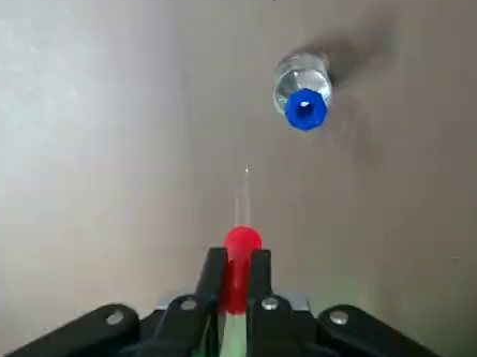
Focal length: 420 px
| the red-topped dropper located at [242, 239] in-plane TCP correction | Right 0.0 cm, then up 0.7 cm |
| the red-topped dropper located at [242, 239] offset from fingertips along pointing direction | 1.0 cm |
